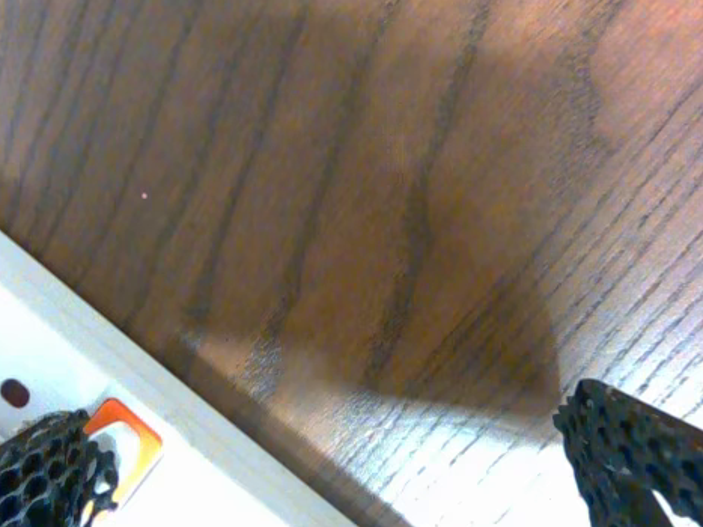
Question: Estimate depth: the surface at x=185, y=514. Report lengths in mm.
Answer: About 96 millimetres from the camera.

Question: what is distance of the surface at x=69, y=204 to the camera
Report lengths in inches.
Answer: Roughly 4.5 inches from the viewpoint.

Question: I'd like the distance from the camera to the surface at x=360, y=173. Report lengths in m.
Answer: Roughly 0.105 metres from the viewpoint.

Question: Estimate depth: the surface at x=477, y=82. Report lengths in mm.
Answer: 101 millimetres, roughly.

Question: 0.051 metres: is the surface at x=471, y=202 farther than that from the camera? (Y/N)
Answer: Y

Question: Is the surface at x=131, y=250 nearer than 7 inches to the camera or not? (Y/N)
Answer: Y

